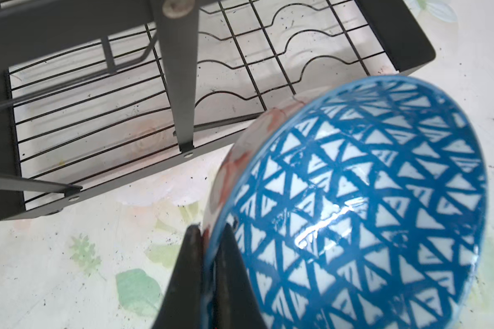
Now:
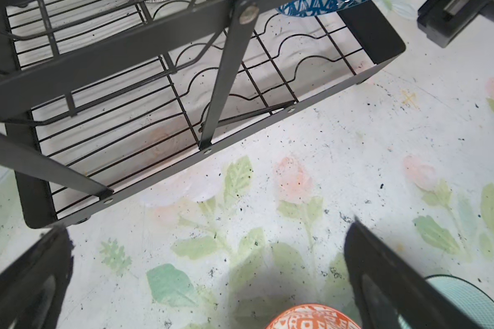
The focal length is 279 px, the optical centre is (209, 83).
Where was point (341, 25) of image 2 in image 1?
[362, 23]
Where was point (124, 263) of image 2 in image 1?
[93, 263]
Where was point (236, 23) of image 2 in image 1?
[159, 15]
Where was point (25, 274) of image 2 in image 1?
on the gripper
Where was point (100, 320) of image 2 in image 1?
[62, 319]
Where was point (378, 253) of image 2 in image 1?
on the gripper
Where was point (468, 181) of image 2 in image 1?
out of view
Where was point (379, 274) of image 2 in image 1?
on the gripper
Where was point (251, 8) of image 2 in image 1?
out of view
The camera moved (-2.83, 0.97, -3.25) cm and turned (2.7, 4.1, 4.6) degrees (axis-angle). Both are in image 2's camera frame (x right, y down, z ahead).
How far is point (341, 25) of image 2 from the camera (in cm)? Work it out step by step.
In image 1: (362, 23)
Lens distortion: small
Without the rotation = (362, 23) rotated by (-2.7, -4.1, -4.6) degrees = (331, 28)
Parallax in x = 331 - 341 = -10 px
Pixels from centre = 331 - 209 = 122 px
Depth = (focal length * move right - pixels from centre * move ahead) / parallax = (279 * (-2.83) - 122 * (-3.25)) / (-10) = (-789.57 - (-396.5)) / (-10) = -393.07 / (-10) = 39.3 cm
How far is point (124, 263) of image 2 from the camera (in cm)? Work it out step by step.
In image 1: (93, 263)
Lens distortion: small, but non-square pixels can throw off triangulation
Depth ~ 27.3 cm
